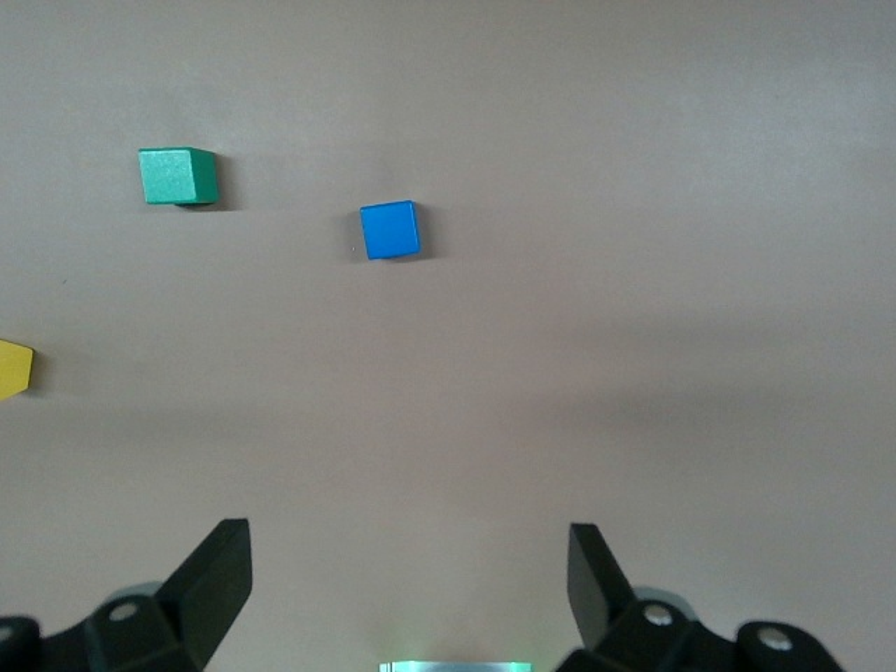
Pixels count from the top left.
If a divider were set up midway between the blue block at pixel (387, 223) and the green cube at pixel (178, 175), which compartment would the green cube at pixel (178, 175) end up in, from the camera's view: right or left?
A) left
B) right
A) left
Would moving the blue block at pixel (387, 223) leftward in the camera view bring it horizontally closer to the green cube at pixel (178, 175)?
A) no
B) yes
B) yes
